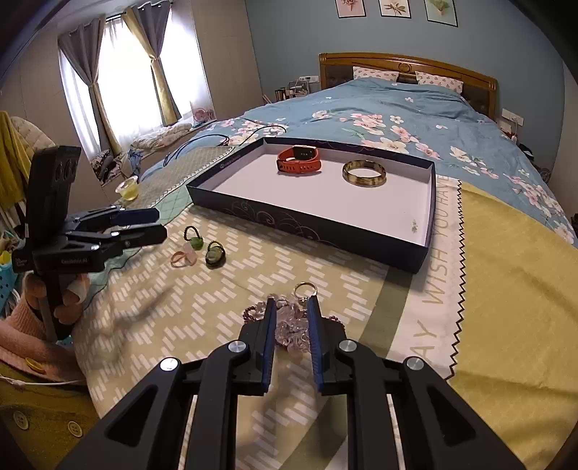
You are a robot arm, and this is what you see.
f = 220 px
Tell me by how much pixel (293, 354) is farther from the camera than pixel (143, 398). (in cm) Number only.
9.2
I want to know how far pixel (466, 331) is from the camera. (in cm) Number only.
12.1
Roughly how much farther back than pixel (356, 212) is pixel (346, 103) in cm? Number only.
60.2
